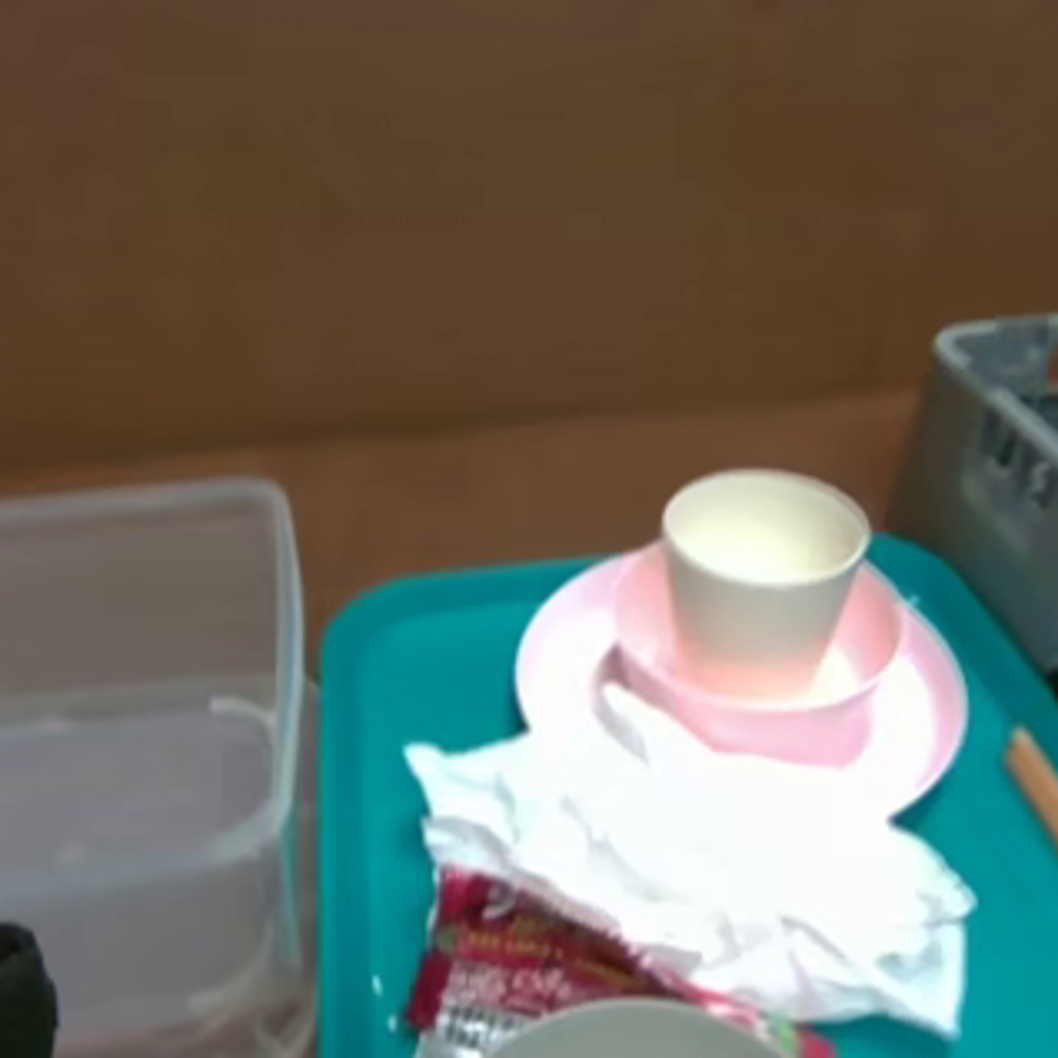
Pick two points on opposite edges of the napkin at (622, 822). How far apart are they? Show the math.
True span ≈ 21.9 cm
Edges: (425, 745), (961, 955)
Span in pixels = √((961 - 425)² + (955 - 745)²) = 576 px
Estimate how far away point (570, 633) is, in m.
0.493
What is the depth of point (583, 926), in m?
0.340
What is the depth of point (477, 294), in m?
0.629
